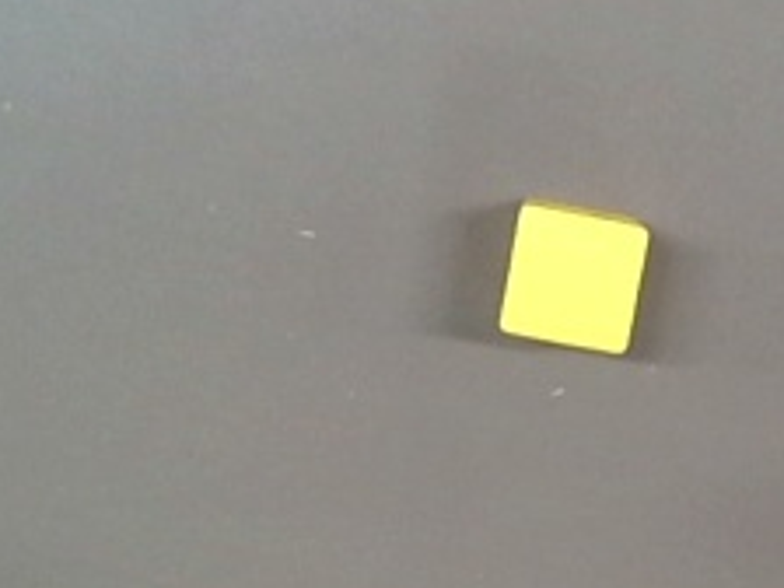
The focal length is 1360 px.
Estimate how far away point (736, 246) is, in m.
0.562
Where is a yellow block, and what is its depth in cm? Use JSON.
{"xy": [575, 267], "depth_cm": 51.6}
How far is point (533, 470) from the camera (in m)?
0.579
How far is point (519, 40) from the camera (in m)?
0.546
